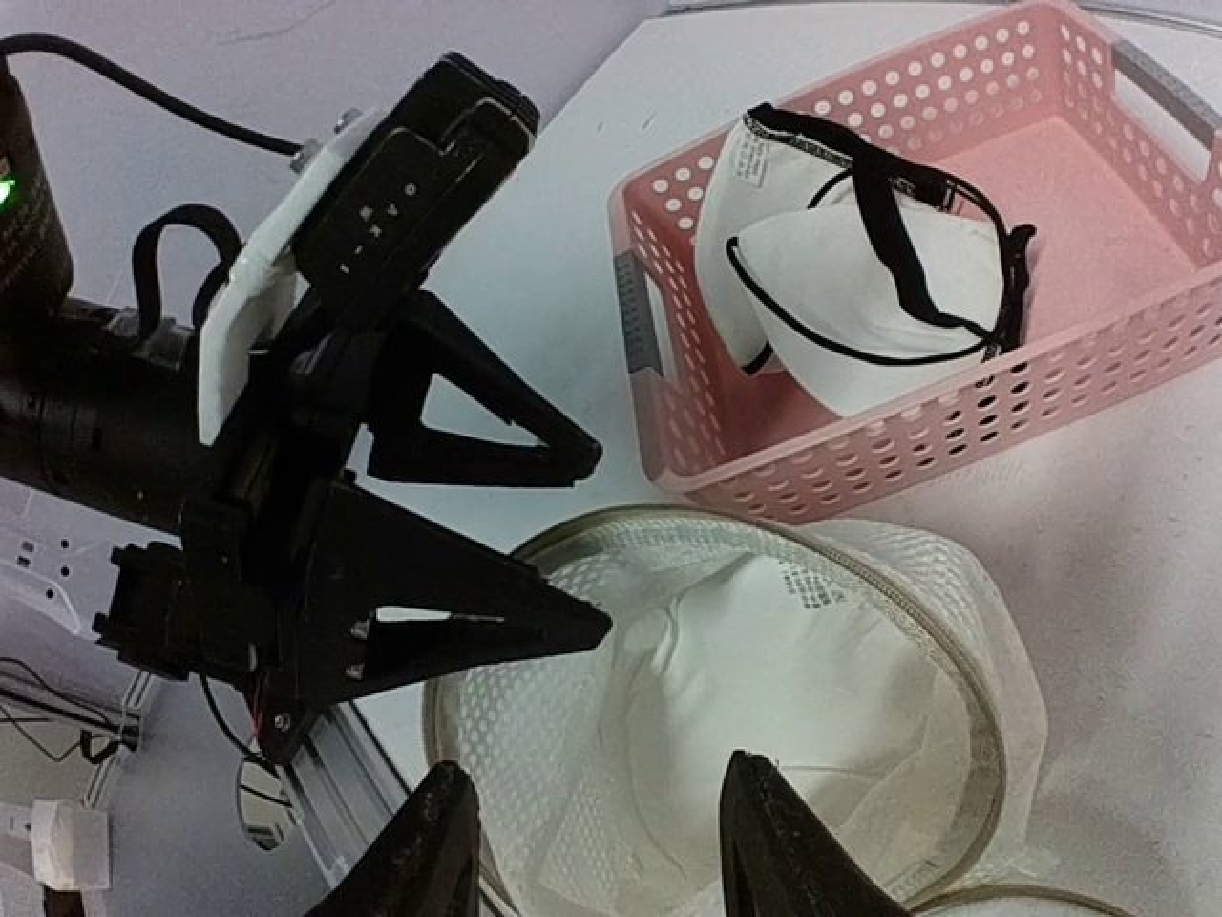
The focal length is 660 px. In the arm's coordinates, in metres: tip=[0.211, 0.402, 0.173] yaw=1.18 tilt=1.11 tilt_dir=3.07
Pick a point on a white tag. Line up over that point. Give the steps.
White tag: pixel (753, 148)
Where the gripper would land: (837, 794)
Error right in the image: about 0.031 m (as if seen from straight overhead; perspective puts the point's pixel left of the landing spot)
Error up in the image: about 0.297 m
Image right, in the arm's axes = (cos(yaw), sin(yaw)) = (cos(1.18), sin(1.18)) = (0.381, 0.925)
Image up, in the arm's axes = (-sin(yaw), cos(yaw)) = (-0.925, 0.381)
Move = error right * image right + error up * image up = 0.031 * (0.381, 0.925) + 0.297 * (-0.925, 0.381) = (-0.263, 0.142) m
Goal = tip + move = (0.211, 0.402) + (-0.263, 0.142) = (-0.052, 0.544) m
Distance to move = sqrt((-0.263)^2 + 0.142^2) = 0.299 m
Lined up already (within 0.02 m)? 0.299 >= 0.02, so no
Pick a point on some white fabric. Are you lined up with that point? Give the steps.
White fabric: pixel (812, 258)
Where the gripper would land: (837, 794)
Error right in the image: about 0.038 m (as if seen from straight overhead; perspective puts the point's pixel left of the landing spot)
Error up in the image: about 0.232 m
Image right, in the arm's axes = (cos(yaw), sin(yaw)) = (cos(1.18), sin(1.18)) = (0.381, 0.925)
Image up, in the arm's axes = (-sin(yaw), cos(yaw)) = (-0.925, 0.381)
Move = error right * image right + error up * image up = 0.038 * (0.381, 0.925) + 0.232 * (-0.925, 0.381) = (-0.200, 0.124) m
Goal = tip + move = (0.211, 0.402) + (-0.200, 0.124) = (0.011, 0.526) m
Distance to move = sqrt((-0.200)^2 + 0.124^2) = 0.235 m
Lined up (within 0.02 m)? 0.235 >= 0.02, so no
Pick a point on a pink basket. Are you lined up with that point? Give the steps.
Pink basket: pixel (1007, 100)
Where the gripper would land: (837, 794)
Error right in the image: about 0.186 m
Error up in the image: about 0.325 m
Image right, in the arm's axes = (cos(yaw), sin(yaw)) = (cos(1.18), sin(1.18)) = (0.381, 0.925)
Image up, in the arm's axes = (-sin(yaw), cos(yaw)) = (-0.925, 0.381)
Move = error right * image right + error up * image up = 0.186 * (0.381, 0.925) + 0.325 * (-0.925, 0.381) = (-0.230, 0.296) m
Goal = tip + move = (0.211, 0.402) + (-0.230, 0.296) = (-0.019, 0.698) m
Distance to move = sqrt((-0.230)^2 + 0.296^2) = 0.375 m
Lined up (within 0.02 m)? 0.375 >= 0.02, so no
